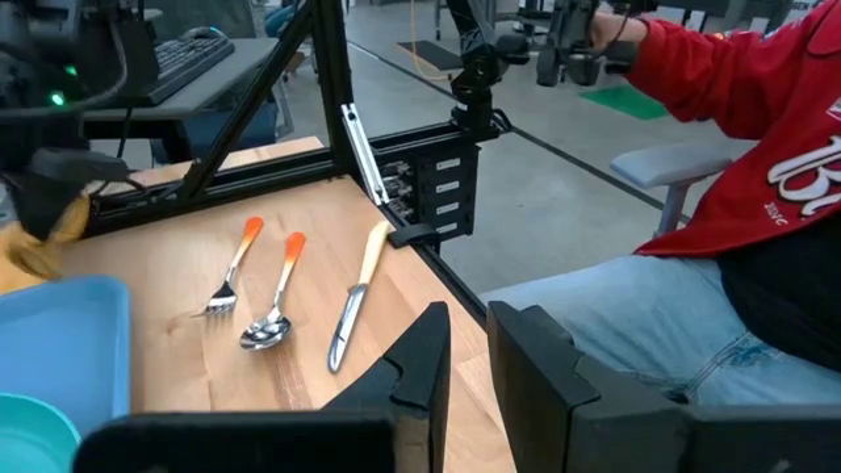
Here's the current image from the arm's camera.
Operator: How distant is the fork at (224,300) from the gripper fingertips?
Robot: About 0.375 meters
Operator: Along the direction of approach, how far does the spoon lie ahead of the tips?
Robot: About 0.226 meters
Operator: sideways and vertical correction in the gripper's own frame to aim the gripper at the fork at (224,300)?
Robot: Left 0.209 meters, then down 0.143 meters
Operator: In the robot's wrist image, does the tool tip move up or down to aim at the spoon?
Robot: Down
